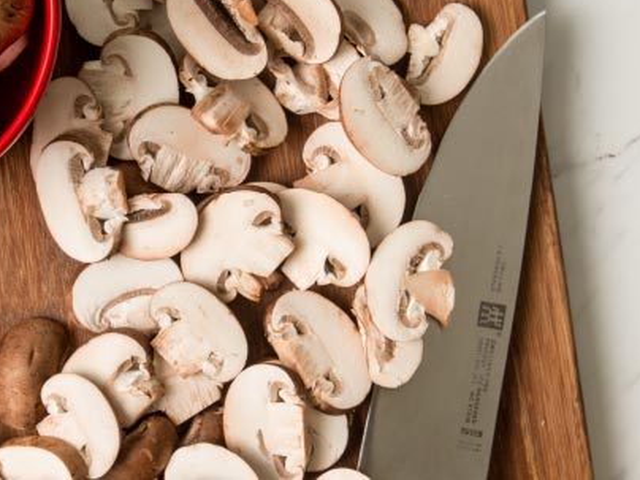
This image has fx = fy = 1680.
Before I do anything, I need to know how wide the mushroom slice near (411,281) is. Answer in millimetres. ~43 mm
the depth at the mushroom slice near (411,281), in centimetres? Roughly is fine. ~59 cm
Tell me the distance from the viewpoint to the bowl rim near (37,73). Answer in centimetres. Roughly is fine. ~55 cm
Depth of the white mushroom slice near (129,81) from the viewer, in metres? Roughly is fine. ~0.60 m
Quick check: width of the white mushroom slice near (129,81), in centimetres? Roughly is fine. ~5 cm
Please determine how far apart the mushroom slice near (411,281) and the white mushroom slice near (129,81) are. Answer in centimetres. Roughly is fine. ~12 cm
